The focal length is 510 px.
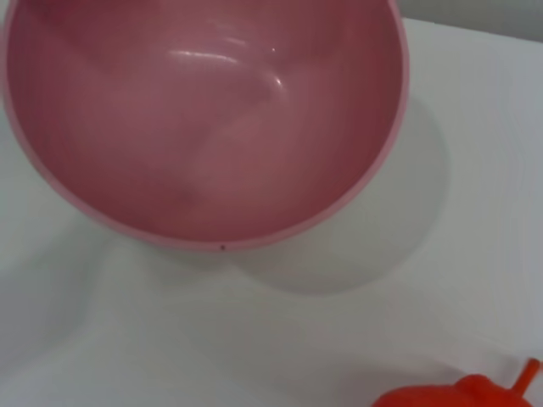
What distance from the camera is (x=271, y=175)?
11.30 inches

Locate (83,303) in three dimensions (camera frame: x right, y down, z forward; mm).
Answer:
(-101, 52, 270)

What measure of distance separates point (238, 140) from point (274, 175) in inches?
1.36

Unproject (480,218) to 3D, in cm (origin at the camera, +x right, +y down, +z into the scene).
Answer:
(10.6, 0.7, 26.9)

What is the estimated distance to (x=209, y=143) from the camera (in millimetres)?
301

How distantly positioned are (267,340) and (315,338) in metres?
0.023

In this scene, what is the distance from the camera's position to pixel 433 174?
28.9cm

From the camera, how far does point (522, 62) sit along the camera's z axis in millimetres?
329

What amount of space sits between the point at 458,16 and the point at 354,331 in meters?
0.256

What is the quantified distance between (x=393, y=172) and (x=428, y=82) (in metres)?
0.077

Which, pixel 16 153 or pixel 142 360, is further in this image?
pixel 16 153

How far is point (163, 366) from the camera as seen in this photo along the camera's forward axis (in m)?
0.246

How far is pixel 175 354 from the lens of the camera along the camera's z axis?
0.249 meters

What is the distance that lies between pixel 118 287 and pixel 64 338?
3.5 cm

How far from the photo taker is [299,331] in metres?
0.247

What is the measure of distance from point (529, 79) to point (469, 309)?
0.533 ft

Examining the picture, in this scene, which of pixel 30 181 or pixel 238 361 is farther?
pixel 30 181

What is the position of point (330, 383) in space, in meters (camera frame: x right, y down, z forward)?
(0.024, 0.080, 0.231)

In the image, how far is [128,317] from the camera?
26.3cm

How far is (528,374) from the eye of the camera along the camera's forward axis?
0.221 m
